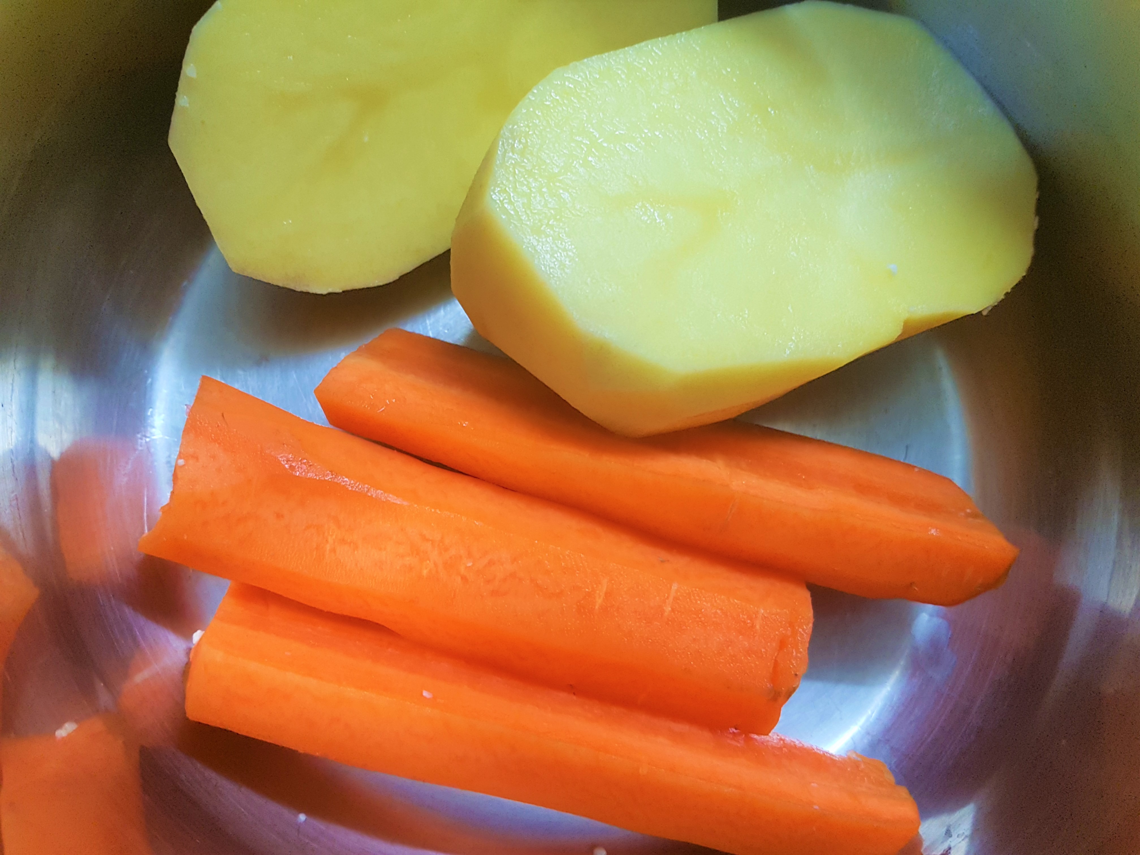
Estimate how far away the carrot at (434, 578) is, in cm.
15.5
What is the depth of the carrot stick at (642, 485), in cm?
16.9
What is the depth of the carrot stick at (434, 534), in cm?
15.5
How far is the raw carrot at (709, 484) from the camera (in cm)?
16.9
